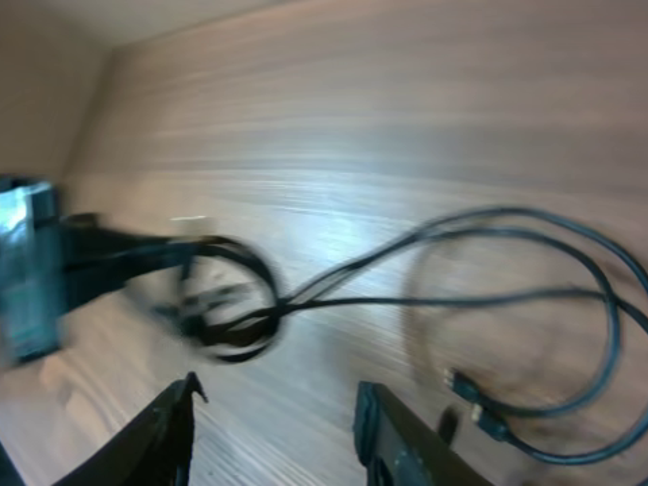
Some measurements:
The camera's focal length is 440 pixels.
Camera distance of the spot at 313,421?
0.395 meters.

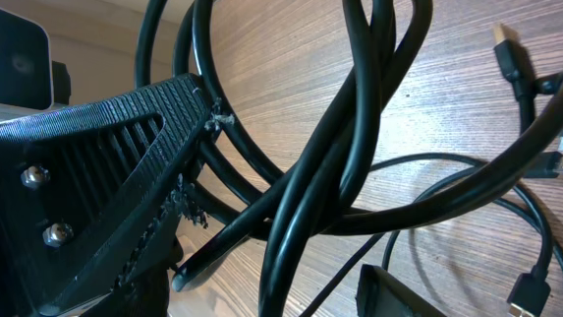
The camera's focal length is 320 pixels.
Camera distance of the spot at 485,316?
0.238 meters.

